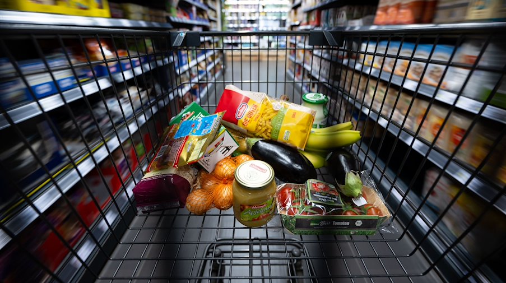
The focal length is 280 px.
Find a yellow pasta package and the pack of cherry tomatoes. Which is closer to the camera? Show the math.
Yellow pasta package: pixel (265, 116), depth: about 71.7 cm
Pack of cherry tomatoes: pixel (332, 208), depth: about 51.9 cm
Compare the depths: 51.9 < 71.7
Answer: pack of cherry tomatoes
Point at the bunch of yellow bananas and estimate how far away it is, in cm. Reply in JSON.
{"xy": [329, 142], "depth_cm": 71.3}
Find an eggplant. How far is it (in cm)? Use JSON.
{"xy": [282, 160], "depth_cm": 63.5}
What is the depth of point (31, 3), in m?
0.64
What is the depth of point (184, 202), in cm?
58.6
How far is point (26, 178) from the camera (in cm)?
61.8
